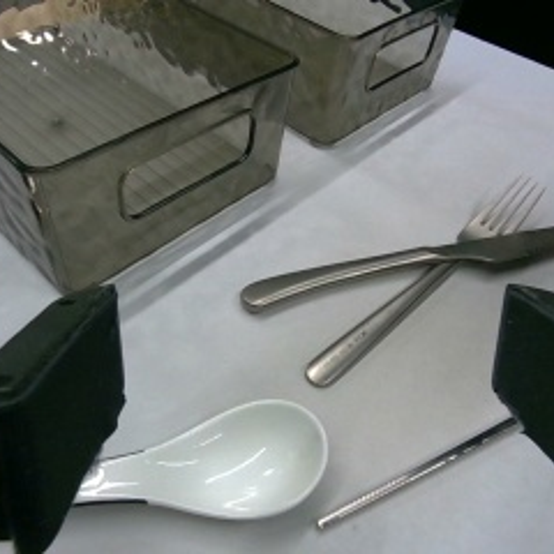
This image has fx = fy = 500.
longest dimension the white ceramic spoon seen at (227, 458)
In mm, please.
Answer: 77
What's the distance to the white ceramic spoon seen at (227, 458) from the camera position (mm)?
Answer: 192
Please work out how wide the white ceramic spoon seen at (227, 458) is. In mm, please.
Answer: 33
